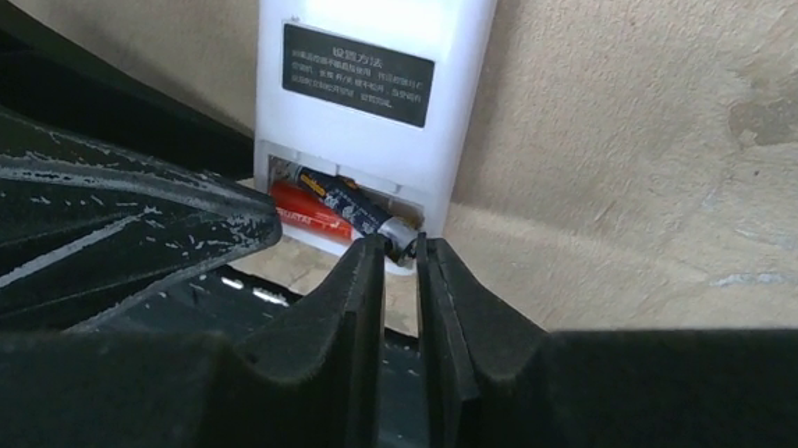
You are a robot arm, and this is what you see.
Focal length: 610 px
Prompt: In the left-right direction, how far is the reddish-orange battery from the fingers (centimetres)?
Response: Left: 2.8 cm

Prompt: What advance is still needed to bring the fingertips level with the reddish-orange battery (centimetres)?
Response: 1.7 cm

